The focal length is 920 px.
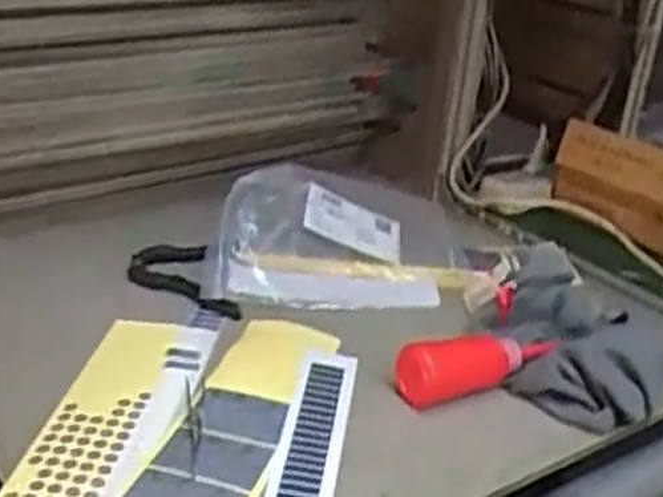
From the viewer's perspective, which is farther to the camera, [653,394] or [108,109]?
[108,109]

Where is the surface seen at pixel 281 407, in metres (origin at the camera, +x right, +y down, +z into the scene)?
(-0.039, 0.123, 0.712)

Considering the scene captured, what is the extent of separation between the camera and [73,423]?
652 millimetres

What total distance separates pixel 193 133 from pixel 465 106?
0.361 m

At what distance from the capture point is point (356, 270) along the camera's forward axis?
37.28 inches

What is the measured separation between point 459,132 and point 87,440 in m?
0.712

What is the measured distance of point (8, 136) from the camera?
86.2 centimetres

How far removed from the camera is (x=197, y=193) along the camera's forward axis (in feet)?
3.790

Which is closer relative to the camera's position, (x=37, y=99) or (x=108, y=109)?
(x=37, y=99)

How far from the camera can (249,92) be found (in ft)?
4.024

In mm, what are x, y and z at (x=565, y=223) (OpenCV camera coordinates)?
(315, -33, 1241)

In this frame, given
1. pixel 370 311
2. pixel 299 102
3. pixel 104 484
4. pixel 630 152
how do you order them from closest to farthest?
pixel 104 484, pixel 370 311, pixel 630 152, pixel 299 102

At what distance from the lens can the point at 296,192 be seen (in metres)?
1.010

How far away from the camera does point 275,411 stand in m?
0.707

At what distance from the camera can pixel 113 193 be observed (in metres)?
1.030

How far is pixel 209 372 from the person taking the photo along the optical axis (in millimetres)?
743

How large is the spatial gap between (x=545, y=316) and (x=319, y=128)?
0.557m

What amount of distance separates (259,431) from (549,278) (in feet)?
1.058

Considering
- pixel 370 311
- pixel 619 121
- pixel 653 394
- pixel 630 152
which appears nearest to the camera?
pixel 653 394

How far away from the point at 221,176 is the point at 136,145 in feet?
0.574

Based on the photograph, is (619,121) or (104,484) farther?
(619,121)

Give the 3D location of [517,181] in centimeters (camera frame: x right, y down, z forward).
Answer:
(25.3, -9.1, 125.6)

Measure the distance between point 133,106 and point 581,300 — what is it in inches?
21.14
